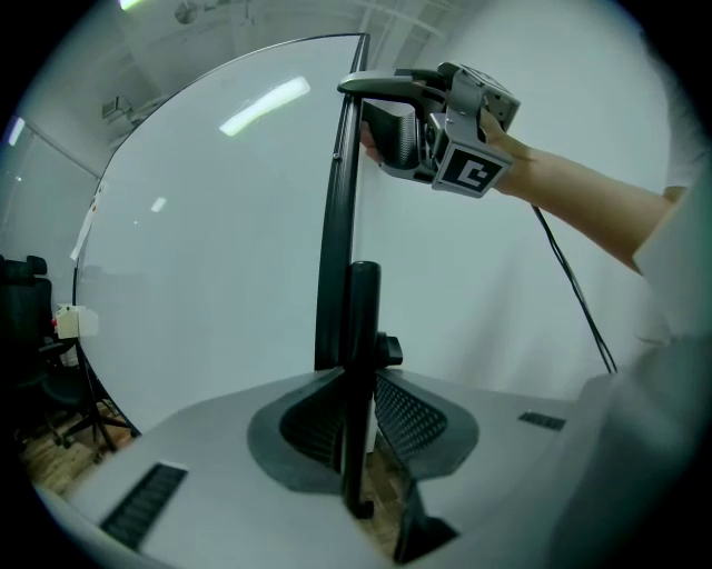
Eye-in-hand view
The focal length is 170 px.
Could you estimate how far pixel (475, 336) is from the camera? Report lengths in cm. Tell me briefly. About 55.6 cm from the camera.
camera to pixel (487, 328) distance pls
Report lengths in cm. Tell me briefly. Pixel (487, 328) sits about 51.0 cm away.
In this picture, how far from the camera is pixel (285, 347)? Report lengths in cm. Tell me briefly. 96.0 cm, roughly.
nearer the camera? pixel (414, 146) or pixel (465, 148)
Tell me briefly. Should be pixel (465, 148).
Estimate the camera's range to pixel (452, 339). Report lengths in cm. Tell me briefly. Depth: 66.1 cm.
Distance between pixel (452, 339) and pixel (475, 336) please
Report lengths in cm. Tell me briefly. They're about 12.0 cm apart.
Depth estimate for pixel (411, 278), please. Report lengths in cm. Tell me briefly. That's 97.0 cm.
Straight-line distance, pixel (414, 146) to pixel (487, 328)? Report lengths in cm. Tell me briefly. That's roughly 63.6 cm.
